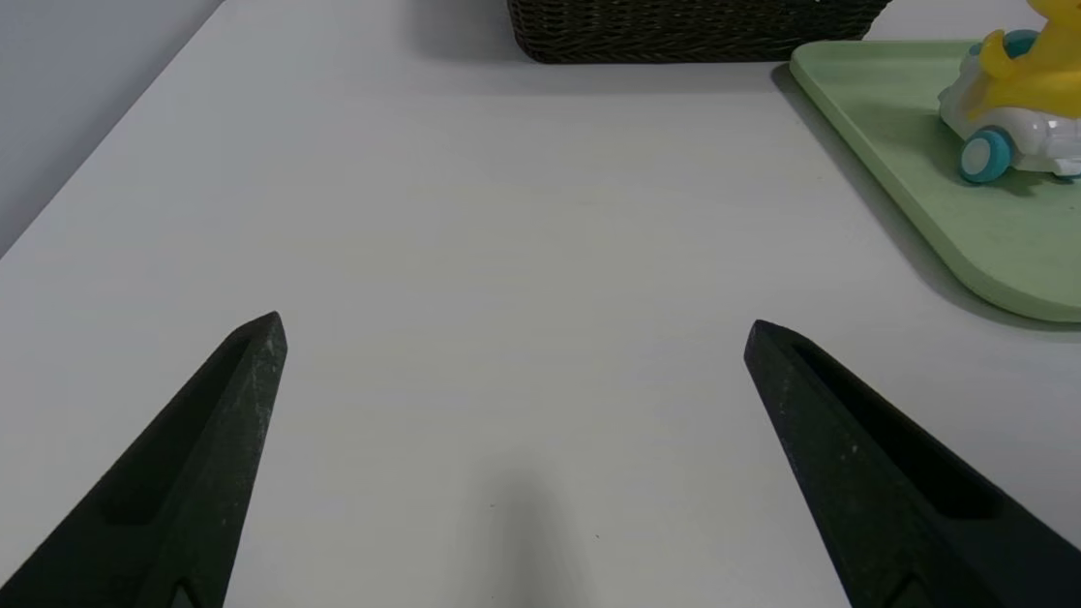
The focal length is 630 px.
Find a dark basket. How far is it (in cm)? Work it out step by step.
Position in the image: (569, 30)
Opposite edges: (514, 31), (866, 31)
Apparent size = 866 − 514 = 352 px
True size ≈ 23.7 cm
Depth = focal length × true size / apparent size = 630 × 23.7 / 352 = 42.4 cm
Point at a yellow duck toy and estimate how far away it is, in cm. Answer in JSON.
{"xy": [1037, 83], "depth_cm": 29.3}
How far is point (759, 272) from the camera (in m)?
0.27
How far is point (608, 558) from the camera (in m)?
0.18
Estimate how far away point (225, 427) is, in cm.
9.1
